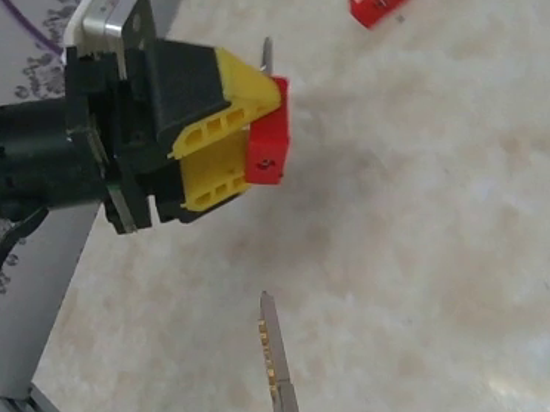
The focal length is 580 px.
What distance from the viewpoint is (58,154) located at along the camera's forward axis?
0.28 meters

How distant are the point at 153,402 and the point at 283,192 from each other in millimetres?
187

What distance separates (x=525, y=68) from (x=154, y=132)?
189mm

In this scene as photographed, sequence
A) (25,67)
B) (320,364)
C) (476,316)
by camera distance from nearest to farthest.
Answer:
1. (476,316)
2. (320,364)
3. (25,67)

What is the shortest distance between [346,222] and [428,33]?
4.98 inches

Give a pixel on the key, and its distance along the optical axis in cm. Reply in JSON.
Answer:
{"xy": [281, 380], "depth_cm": 9.6}

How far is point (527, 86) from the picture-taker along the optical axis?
0.29 meters

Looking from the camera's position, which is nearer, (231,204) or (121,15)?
(121,15)

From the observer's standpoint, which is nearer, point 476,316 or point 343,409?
point 476,316

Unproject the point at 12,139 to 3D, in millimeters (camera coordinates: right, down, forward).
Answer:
(-123, -31, 281)

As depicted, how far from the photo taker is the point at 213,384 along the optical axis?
1.270 ft

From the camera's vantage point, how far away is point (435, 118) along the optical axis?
332mm

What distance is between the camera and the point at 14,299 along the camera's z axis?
2.192 ft

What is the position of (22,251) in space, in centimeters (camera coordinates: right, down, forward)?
(-28.9, 5.3, 67.3)

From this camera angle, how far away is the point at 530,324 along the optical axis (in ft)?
0.81

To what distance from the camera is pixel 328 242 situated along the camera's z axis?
1.174ft

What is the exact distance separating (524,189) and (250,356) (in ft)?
0.64

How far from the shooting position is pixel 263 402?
0.35 meters
